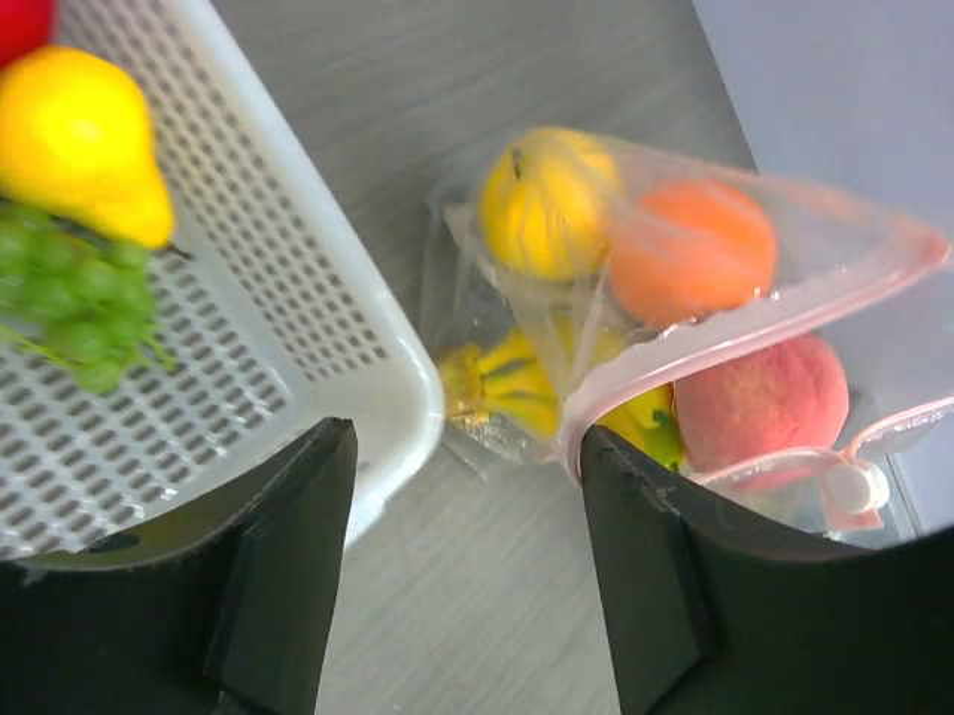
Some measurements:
lateral delta fingertips to the yellow fruit at pixel column 78, row 145
(Unit: inches) Roughly is fine. Count right as positive.
-6
If the hand keeps moving straight where it points, how far until the fingertips are level with the yellow fruit at pixel column 78, row 145 (inches)? Roughly is fine.
5
